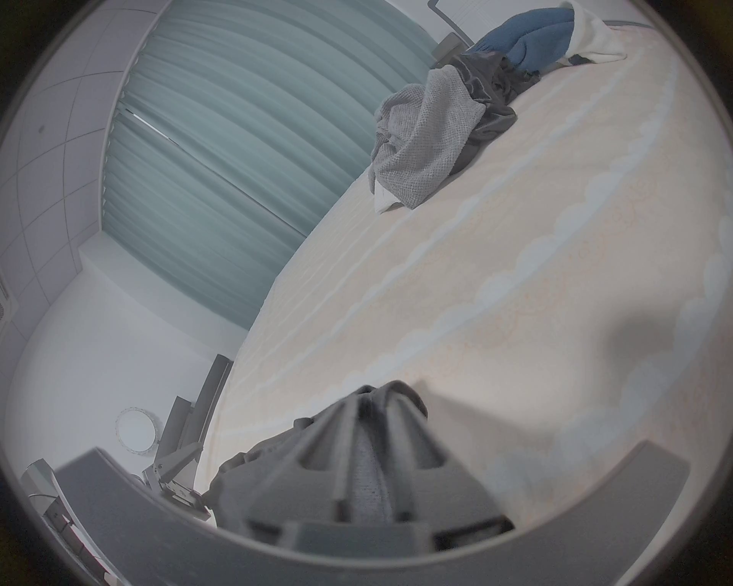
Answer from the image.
**Question:** Depth of point (207, 163) from the viewer (centimeters)? Round it.
**Answer:** 109 cm

**Question:** How far from the camera would you say point (337, 232) is (centimeters)? Round it.
**Answer:** 49 cm

**Question:** Could you estimate how far point (410, 123) is from the camera (centimeters)? Round it.
**Answer:** 18 cm

**Question:** Measure how much further back point (276, 228) is relative to point (439, 319). Answer in centimeters. Round it.
**Answer:** 136 cm

**Question:** how far past point (451, 201) is point (245, 193), depth-wise
Answer in centimeters. Round it.
**Answer:** 112 cm

